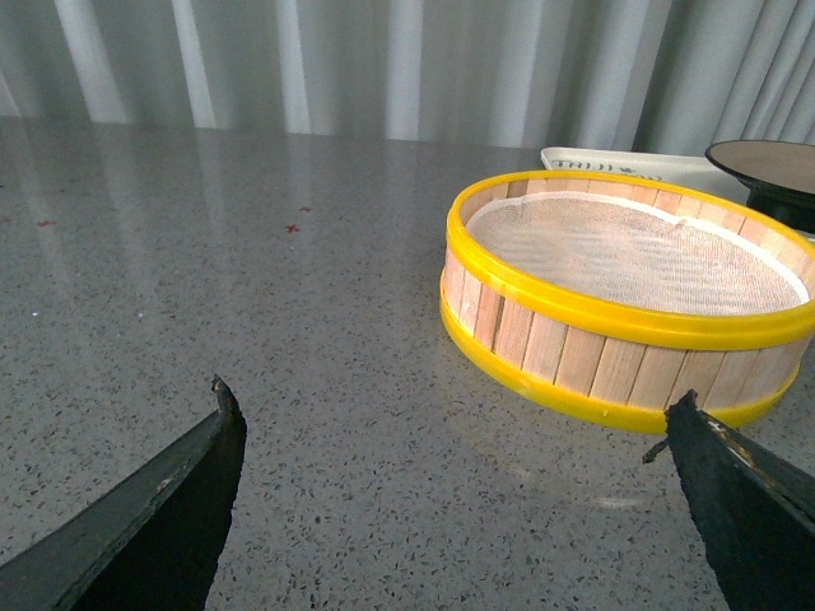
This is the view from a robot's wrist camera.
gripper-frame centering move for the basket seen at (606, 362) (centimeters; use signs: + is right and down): (8, 7)
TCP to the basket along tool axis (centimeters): 11
